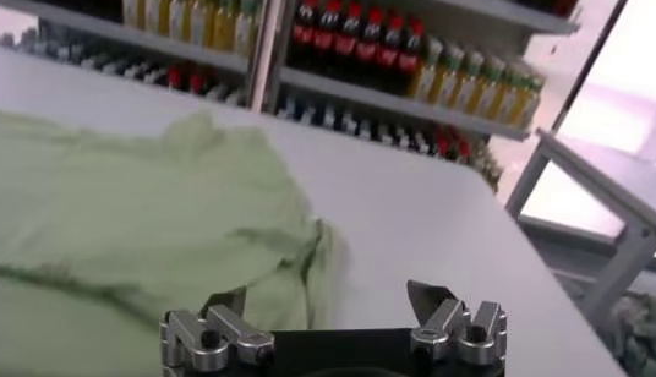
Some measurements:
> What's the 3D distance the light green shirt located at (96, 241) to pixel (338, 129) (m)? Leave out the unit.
1.21
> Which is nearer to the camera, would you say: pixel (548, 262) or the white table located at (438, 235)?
white table located at (438, 235)
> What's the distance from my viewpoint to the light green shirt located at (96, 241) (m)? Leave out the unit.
0.32
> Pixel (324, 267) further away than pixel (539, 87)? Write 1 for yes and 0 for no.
0
